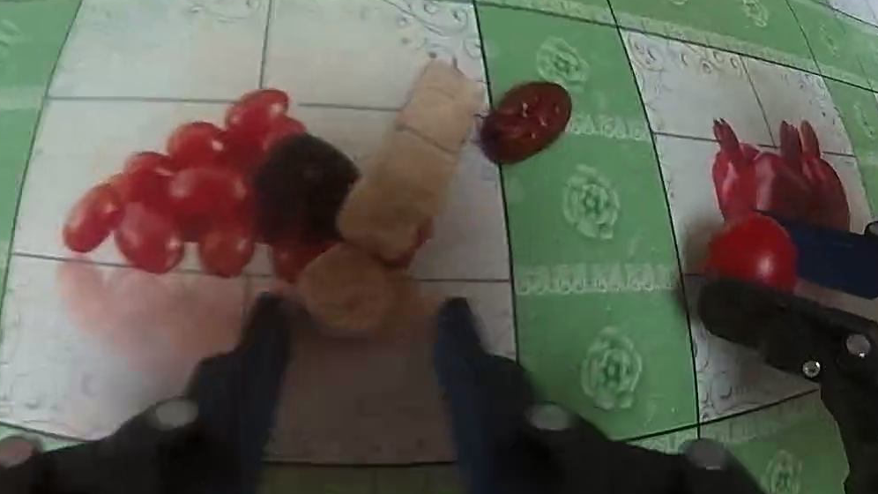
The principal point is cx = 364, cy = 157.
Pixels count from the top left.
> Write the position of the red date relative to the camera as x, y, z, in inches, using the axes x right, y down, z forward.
(1.8, -0.6, 5.6)
